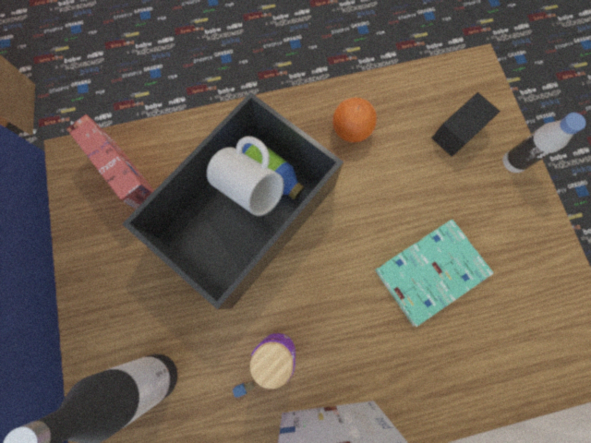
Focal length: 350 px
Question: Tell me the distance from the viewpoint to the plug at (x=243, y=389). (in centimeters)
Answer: About 57.9 centimeters.

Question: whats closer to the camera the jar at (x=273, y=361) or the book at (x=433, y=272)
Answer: The jar.

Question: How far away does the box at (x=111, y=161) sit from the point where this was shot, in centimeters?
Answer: About 58.6 centimeters.

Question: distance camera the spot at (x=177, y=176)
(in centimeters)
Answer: About 56.1 centimeters.

